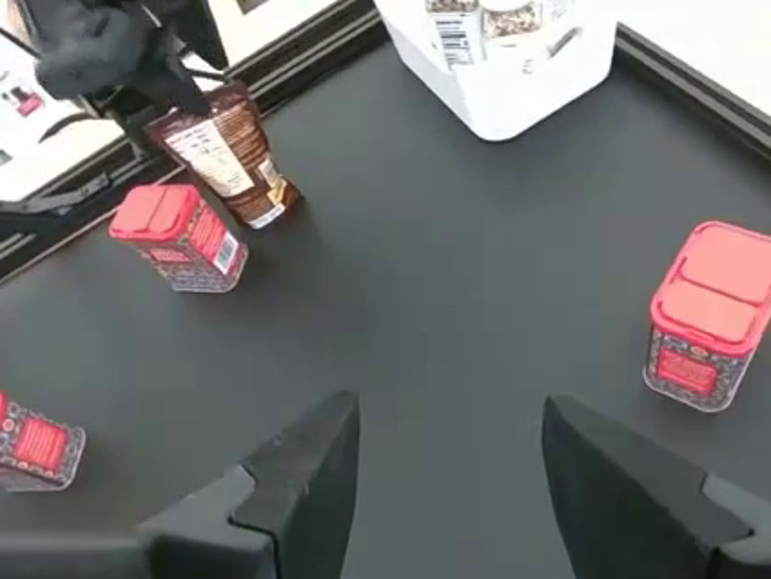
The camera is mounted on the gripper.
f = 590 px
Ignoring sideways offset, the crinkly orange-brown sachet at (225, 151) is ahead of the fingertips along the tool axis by 36 cm.
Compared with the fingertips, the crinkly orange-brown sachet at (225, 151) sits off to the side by 14 cm to the left.
